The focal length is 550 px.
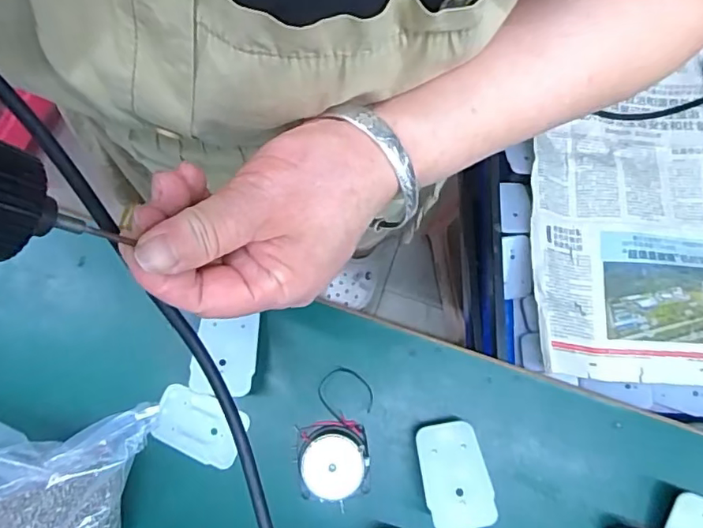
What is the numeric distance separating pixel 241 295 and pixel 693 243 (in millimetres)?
583

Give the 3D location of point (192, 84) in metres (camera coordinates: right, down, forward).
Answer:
(-0.066, -0.074, 0.226)

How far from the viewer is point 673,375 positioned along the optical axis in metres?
0.576

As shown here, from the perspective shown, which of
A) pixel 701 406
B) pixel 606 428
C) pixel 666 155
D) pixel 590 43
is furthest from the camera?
pixel 666 155

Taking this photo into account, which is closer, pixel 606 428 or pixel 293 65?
pixel 293 65

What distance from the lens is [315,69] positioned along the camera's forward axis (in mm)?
202

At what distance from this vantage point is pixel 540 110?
0.243m

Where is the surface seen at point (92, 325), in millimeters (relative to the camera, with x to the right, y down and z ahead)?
(-207, 49, 435)

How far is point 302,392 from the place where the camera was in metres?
0.419

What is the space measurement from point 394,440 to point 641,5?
31.4 cm

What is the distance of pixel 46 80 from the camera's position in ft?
0.809

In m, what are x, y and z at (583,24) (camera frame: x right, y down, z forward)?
(0.099, -0.102, 0.236)

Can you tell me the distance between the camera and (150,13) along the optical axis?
20.5cm

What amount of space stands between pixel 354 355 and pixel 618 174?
1.311 ft

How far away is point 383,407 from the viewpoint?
415 mm

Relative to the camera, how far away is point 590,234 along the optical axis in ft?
1.996

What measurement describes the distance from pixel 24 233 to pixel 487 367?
0.341 m

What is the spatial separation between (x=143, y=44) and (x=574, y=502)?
402mm

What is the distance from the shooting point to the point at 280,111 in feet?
0.746

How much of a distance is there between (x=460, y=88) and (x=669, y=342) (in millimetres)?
487

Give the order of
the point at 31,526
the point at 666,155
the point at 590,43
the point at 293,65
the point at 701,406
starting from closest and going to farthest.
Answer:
the point at 293,65
the point at 590,43
the point at 31,526
the point at 701,406
the point at 666,155

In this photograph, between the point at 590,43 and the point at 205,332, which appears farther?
the point at 205,332
